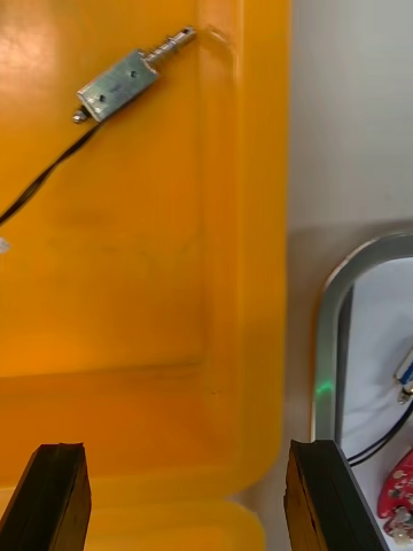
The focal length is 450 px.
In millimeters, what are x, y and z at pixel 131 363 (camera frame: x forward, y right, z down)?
(231, -38, 44)

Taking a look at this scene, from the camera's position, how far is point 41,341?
0.22 m

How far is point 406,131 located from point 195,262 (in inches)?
4.52

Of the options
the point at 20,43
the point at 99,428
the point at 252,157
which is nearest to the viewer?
the point at 252,157

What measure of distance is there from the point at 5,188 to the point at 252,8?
128 mm

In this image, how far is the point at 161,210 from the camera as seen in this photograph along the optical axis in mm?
203

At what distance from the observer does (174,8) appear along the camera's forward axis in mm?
172

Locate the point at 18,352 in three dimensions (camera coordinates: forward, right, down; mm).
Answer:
(221, -92, 38)

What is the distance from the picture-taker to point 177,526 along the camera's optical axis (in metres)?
0.18

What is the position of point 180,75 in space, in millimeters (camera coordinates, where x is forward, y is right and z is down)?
(182, -11, -83)

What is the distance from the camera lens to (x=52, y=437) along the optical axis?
0.628 feet

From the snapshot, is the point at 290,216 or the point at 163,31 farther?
the point at 290,216

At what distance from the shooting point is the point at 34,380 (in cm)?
22.5

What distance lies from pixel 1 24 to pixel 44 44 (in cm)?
1.7

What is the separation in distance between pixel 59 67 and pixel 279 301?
12.7cm

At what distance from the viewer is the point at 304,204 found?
0.697 feet

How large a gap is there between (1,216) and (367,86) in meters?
0.17

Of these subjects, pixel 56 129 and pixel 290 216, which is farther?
pixel 290 216

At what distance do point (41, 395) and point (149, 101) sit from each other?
14.6 cm

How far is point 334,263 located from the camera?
225mm

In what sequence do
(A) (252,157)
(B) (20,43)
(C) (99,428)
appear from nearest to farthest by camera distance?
(A) (252,157), (B) (20,43), (C) (99,428)

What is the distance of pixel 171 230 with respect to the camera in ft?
0.68
